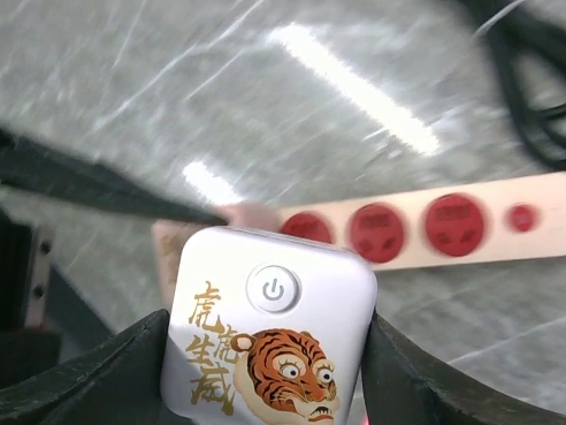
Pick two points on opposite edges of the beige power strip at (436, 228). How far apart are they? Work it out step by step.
Real size ≈ 4.5 cm
Edges: (431, 189), (441, 265)
Size in pixels = sqrt((441 - 431)^2 + (265 - 189)^2) = 77 px
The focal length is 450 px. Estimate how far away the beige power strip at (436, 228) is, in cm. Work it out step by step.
Distance = focal length * real size / size in pixels = 450 * 4.5 / 77 = 26.3 cm
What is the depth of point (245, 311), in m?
0.125
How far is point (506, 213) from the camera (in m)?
0.252
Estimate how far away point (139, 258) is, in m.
0.370
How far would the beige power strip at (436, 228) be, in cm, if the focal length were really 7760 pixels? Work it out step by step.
Distance = focal length * real size / size in pixels = 7760 * 4.5 / 77 = 453.5 cm
